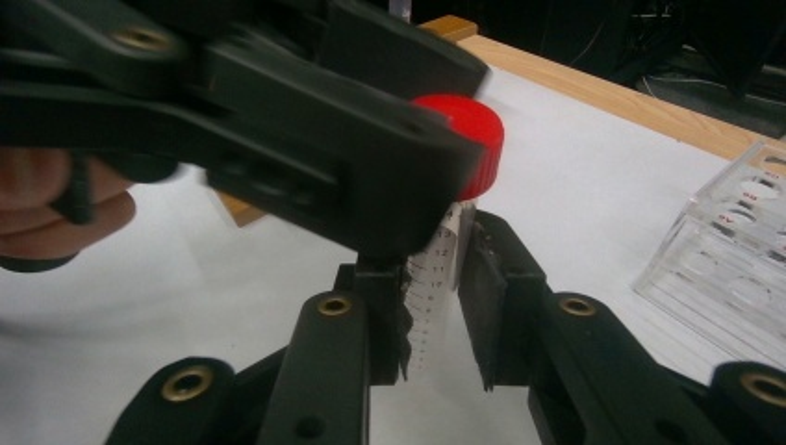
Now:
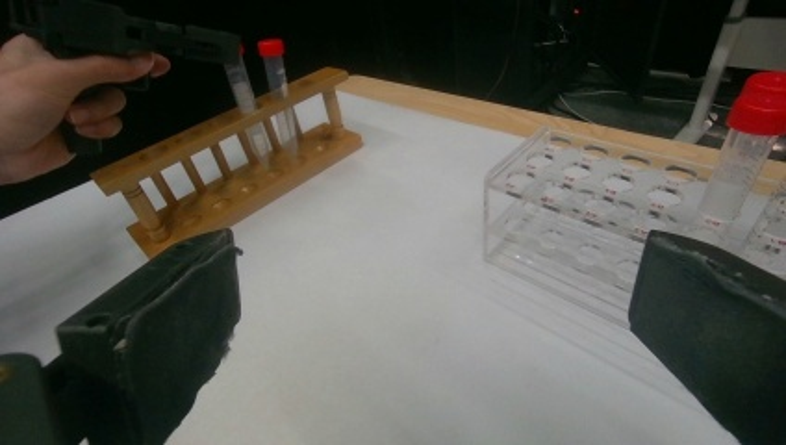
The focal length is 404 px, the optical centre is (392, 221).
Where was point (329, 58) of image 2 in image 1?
out of view
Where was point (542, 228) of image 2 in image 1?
[726, 270]
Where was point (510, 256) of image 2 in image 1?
[665, 291]
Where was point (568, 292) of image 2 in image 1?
[749, 355]
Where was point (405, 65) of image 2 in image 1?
[482, 19]
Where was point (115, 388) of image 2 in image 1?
on the gripper
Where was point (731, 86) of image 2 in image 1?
out of view
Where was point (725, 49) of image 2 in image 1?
out of view
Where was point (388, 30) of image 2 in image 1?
out of view
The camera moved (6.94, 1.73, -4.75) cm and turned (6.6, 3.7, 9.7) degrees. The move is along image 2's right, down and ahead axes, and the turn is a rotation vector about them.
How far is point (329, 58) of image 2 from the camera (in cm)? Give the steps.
Match in image 1: out of view, so can't triangulate
Depth ≈ 151.8 cm
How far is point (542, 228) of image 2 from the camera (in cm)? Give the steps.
Match in image 1: (726, 270)
Lens distortion: small
With the camera's turn undone = (726, 270) rotated by (-6.6, -3.7, -9.7) degrees = (695, 261)
Parallax in x = 695 - 542 = 153 px
Pixels from centre = 695 - 392 = 303 px
Depth = (focal length × move right - pixels from centre × move ahead) / parallax = (404 × 6.94 - 303 × (-4.75)) / 153 = (2803.76 - (-1439.25)) / 153 = 4243.01 / 153 = 27.7 cm
